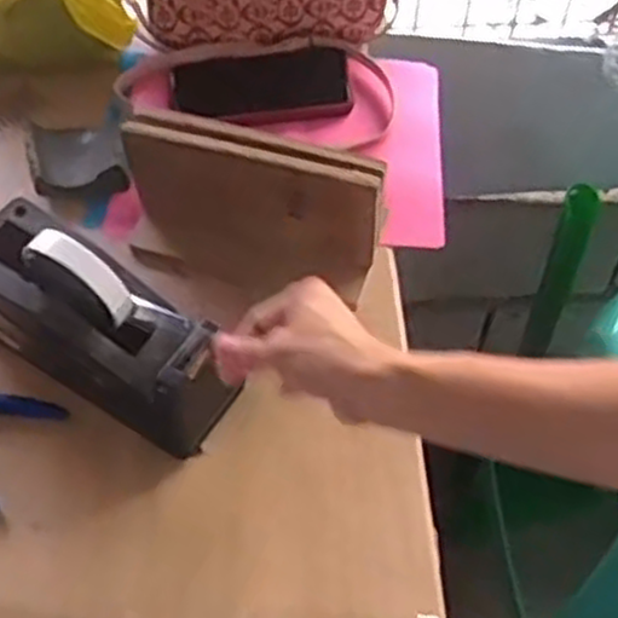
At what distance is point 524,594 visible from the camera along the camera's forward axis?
137.8cm

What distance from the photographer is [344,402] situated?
52.2 centimetres

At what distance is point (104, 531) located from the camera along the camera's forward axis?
2.069 ft

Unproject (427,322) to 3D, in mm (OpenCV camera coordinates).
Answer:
(188, 20, 1455)

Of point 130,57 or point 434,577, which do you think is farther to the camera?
point 130,57

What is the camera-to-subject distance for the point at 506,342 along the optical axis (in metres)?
1.478

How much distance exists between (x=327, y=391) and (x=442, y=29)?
26.80 inches

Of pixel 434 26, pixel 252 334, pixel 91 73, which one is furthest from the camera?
pixel 434 26

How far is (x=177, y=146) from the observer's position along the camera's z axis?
0.683 metres

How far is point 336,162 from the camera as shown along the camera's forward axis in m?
0.665

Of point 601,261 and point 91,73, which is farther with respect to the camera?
point 601,261

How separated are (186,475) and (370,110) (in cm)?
39.2

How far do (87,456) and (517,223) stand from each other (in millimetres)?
816

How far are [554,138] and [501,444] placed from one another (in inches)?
30.09

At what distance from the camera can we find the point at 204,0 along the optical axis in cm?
85.2

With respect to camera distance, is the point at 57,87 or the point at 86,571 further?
the point at 57,87

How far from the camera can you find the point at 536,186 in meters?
1.242

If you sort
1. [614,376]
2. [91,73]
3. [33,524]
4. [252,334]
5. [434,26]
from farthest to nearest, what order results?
[434,26] > [91,73] > [33,524] > [252,334] > [614,376]

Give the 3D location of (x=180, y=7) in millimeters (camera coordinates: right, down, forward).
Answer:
(-122, -286, 858)

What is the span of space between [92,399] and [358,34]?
447 mm

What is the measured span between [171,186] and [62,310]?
0.144 m

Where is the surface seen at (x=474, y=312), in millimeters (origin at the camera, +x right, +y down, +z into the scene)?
(260, 5, 1443)

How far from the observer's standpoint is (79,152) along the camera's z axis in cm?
81.4
